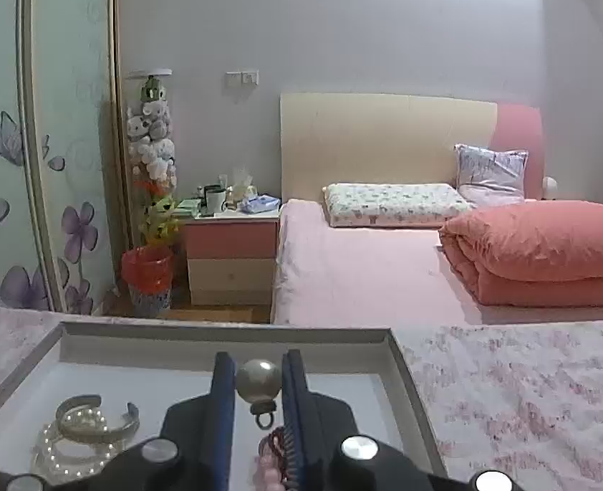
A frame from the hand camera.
In camera coordinates, the pearl pendant at (257, 380) has a depth of 0.4 ft.
Between the tray at (3, 390) and pixel (419, 148), the object deeper in the scene is pixel (419, 148).
From where the picture was taken, pixel (218, 93) is about 7.2 ft away.
